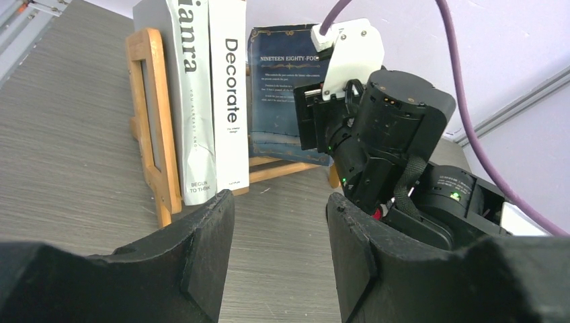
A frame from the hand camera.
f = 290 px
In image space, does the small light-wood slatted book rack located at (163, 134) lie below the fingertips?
no
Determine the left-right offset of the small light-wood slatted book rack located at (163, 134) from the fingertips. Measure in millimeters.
left 122 mm
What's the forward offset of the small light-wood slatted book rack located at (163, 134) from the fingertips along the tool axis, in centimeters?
13.2 cm
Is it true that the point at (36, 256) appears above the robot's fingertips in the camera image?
no
